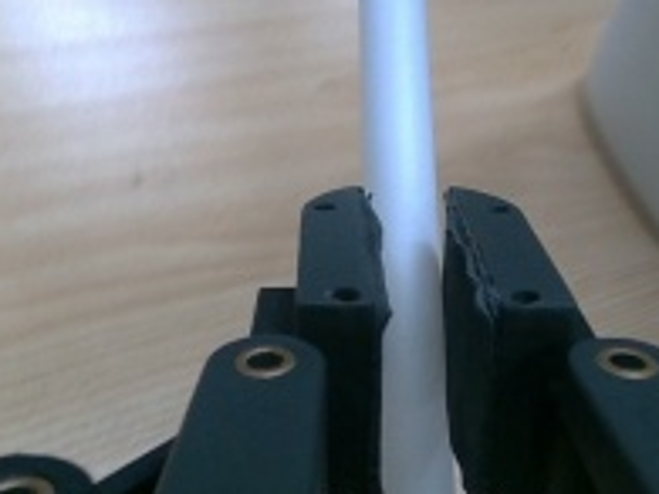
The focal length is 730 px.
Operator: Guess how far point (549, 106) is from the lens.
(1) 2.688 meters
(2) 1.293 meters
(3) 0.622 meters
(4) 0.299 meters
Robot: (4) 0.299 meters
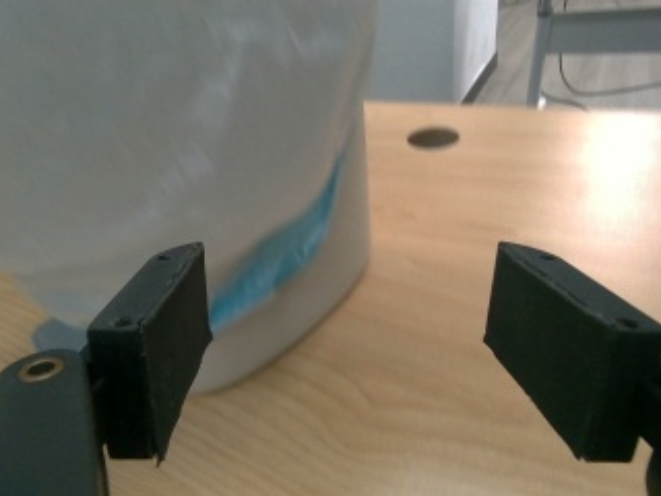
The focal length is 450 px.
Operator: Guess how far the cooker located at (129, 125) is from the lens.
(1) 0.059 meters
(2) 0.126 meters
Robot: (2) 0.126 meters
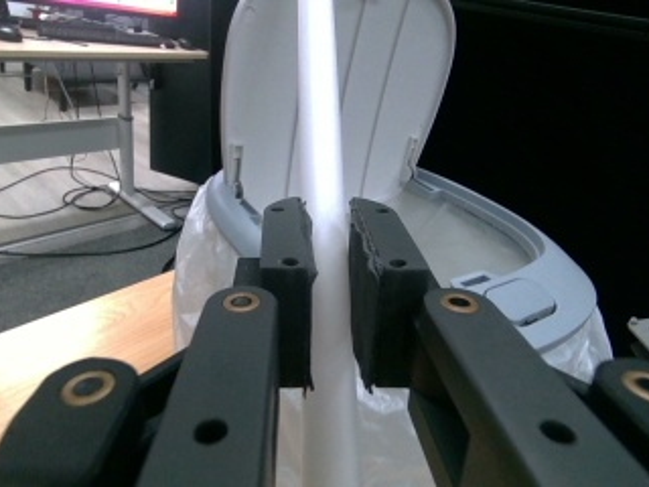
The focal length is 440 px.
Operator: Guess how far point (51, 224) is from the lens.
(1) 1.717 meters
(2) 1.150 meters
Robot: (1) 1.717 meters
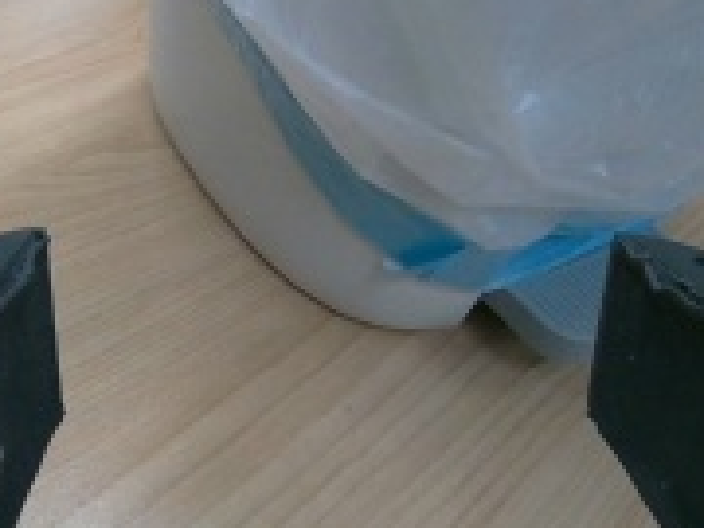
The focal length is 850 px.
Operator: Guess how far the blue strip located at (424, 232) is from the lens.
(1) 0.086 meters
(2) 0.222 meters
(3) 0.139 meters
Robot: (2) 0.222 meters
